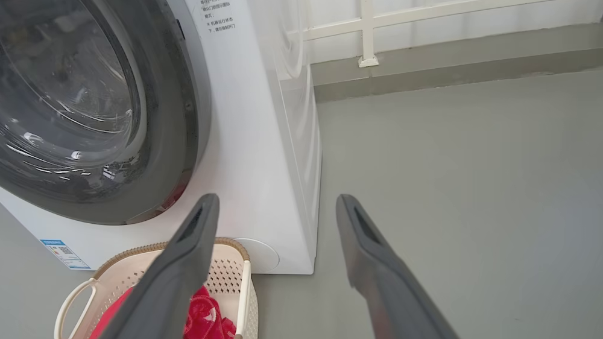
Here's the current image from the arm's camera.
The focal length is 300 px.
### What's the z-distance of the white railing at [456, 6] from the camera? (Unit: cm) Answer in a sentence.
The distance from the camera to the white railing at [456, 6] is 94.4 centimetres.

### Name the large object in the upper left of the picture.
It is a white front-loading washing machine with a round, dark-rimmed door.

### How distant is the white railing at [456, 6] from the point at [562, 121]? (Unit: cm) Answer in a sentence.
As the crow flies, the point at [562, 121] to the white railing at [456, 6] is 47.2 centimetres.

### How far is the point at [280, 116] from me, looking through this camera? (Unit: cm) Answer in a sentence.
In camera coordinates, the point at [280, 116] has a depth of 35.3 centimetres.

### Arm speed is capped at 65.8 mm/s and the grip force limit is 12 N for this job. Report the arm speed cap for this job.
The arm speed is capped at 65.8 mm/s.

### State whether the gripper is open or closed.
The gripper is open.

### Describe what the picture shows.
Two dark gripper fingers reach over a grey floor beside a white front-loading washing machine, with a light-coloured basket holding red fabric in front of it and a white railing along the back.

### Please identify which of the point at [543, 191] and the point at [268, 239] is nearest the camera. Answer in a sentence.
Between the point at [543, 191] and the point at [268, 239], the one closer to the camera is the point at [268, 239].

